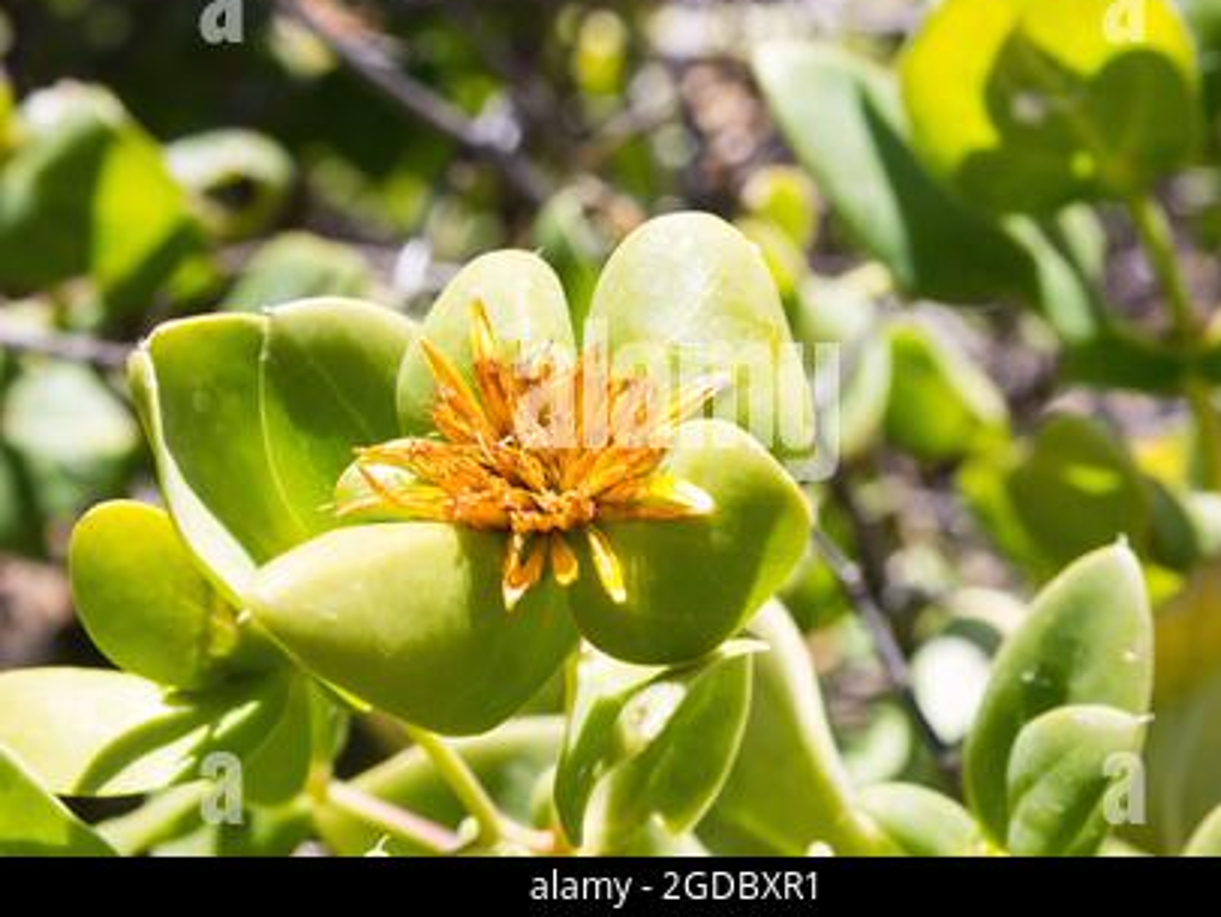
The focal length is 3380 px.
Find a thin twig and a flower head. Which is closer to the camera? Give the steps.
Thin twig: at (885, 644), depth ≈ 41.4 cm
Flower head: at (539, 458), depth ≈ 32.5 cm
Compare the depths: 32.5 < 41.4
Closer to the camera: flower head
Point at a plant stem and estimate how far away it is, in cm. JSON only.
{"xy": [1192, 344], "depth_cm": 45.7}
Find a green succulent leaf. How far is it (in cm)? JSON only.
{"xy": [416, 623], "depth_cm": 31.4}
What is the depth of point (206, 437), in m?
0.339
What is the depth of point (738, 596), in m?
0.320
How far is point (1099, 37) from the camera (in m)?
0.413
